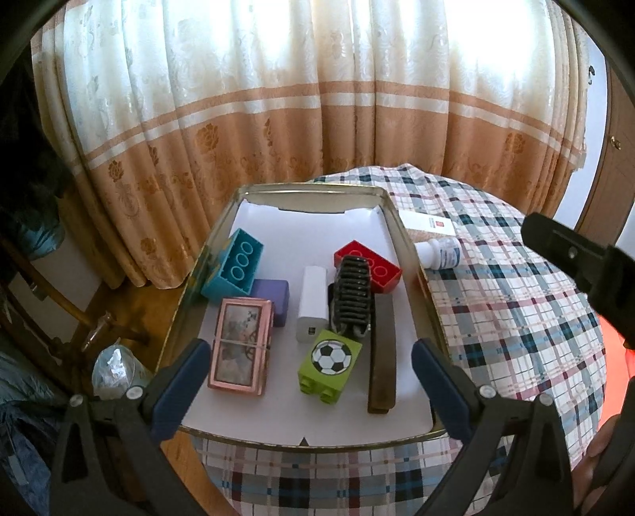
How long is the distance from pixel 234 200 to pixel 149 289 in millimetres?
1041

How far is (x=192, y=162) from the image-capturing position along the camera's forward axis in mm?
582

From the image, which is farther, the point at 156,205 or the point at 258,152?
the point at 156,205

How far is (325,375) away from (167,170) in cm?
74.5

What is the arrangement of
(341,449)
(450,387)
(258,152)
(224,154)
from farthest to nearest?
(224,154), (258,152), (341,449), (450,387)

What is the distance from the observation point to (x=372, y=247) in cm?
27.7

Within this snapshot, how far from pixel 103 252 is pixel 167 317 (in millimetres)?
483

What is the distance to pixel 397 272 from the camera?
0.219 m

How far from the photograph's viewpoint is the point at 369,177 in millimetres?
400

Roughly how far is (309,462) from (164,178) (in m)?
0.788

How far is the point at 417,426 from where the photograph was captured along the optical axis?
0.455 ft

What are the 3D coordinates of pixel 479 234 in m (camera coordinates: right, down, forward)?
(0.250, -0.055, 0.295)

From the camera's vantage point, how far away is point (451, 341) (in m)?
0.196

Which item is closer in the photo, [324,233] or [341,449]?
[341,449]

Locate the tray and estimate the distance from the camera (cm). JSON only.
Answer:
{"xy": [401, 238], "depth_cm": 24.4}

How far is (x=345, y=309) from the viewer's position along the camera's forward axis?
17.2 cm

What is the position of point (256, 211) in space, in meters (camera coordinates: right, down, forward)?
(-0.072, -0.080, 0.313)

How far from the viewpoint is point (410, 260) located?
0.717ft
